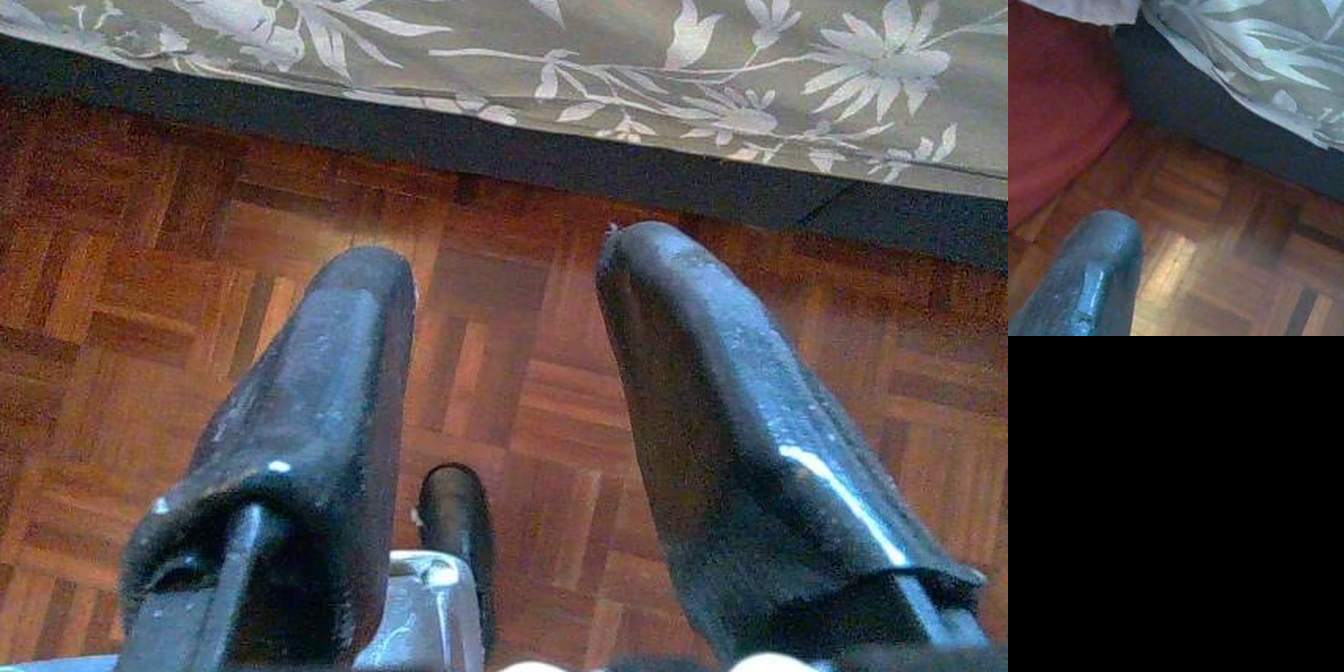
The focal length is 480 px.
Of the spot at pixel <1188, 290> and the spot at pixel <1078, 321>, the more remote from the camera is the spot at pixel <1188, 290>.
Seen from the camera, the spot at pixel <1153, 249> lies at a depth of 784 mm.
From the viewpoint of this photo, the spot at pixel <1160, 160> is 845 mm away.
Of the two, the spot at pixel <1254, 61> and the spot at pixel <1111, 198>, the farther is the spot at pixel <1111, 198>.
